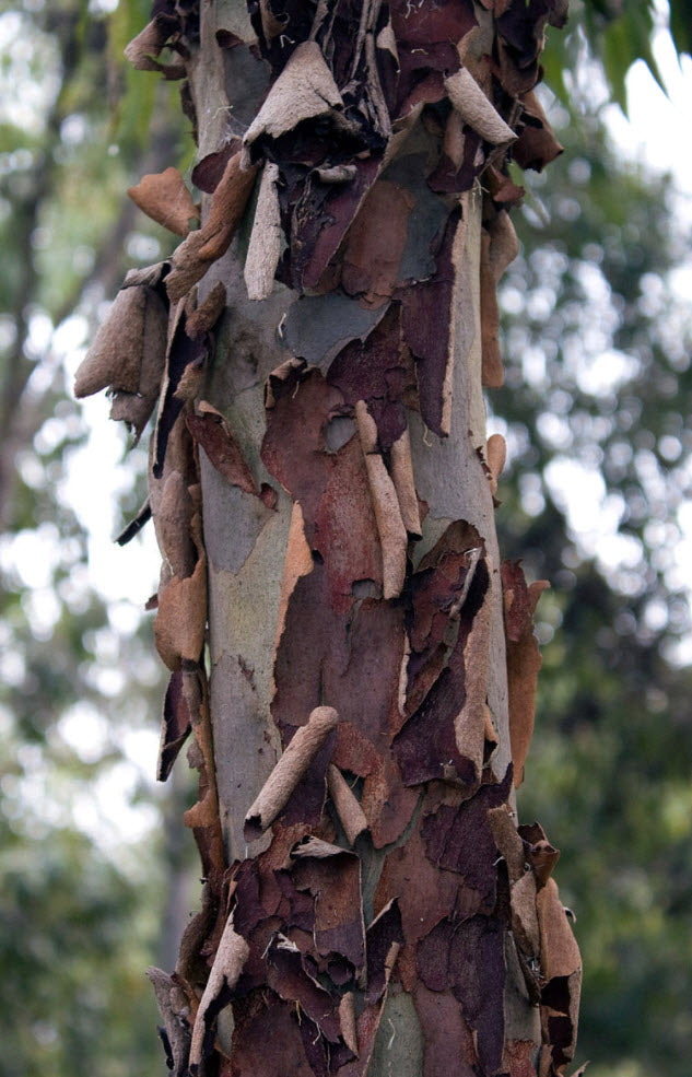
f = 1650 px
the curled bark strip at (520, 659) z distance from camera (metres) = 1.4
the bark fragment at (290, 770) z distance from camera (metres) = 1.3
real length of the curled bark strip at (520, 659) (metres) = 0.2
